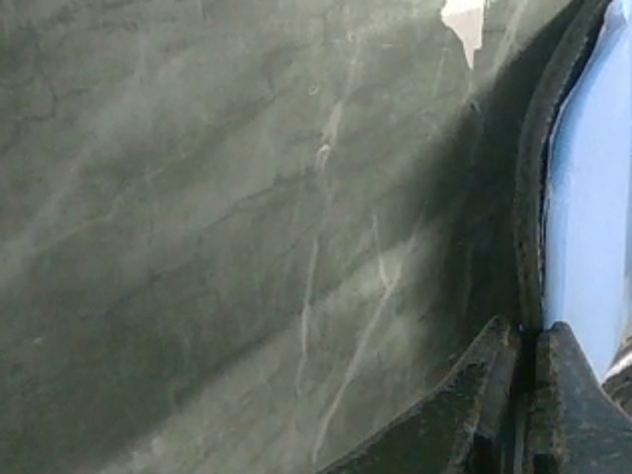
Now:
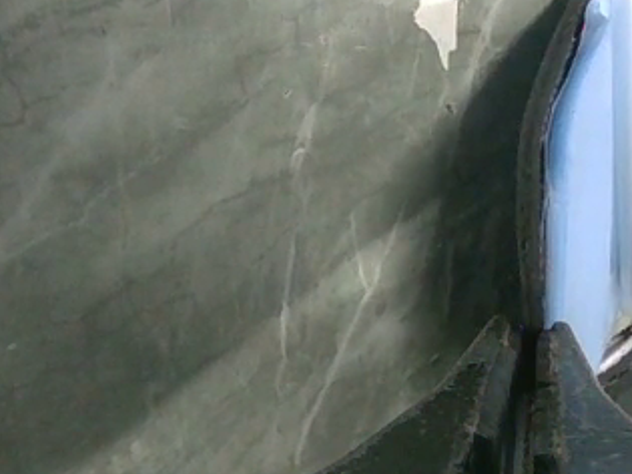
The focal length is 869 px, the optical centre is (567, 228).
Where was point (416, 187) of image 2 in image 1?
[438, 186]
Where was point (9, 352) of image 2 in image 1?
[34, 346]
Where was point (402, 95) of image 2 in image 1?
[427, 93]
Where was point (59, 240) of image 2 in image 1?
[86, 234]
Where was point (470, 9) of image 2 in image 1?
[496, 7]
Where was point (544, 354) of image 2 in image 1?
on the gripper
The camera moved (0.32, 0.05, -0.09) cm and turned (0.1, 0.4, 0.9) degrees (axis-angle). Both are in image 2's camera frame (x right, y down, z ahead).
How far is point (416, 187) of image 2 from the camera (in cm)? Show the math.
In image 1: (438, 186)
Lens distortion: small
With the camera's turn undone = (438, 186) rotated by (-0.1, -0.4, -0.9) degrees = (431, 190)
Shift in x = 431 − 416 = 15 px
Pixels from centre = 431 − 567 = -136 px
Depth = (focal length × move right − pixels from centre × move ahead) ÷ shift = (869 × 0.32 − (-136) × (-0.09)) ÷ 15 = (278.08 − 12.24) ÷ 15 = 265.84 ÷ 15 = 17.7 cm
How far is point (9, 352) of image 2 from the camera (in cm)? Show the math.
In image 1: (34, 346)
Lens distortion: too large to triangulate
Depth ≈ 11.5 cm
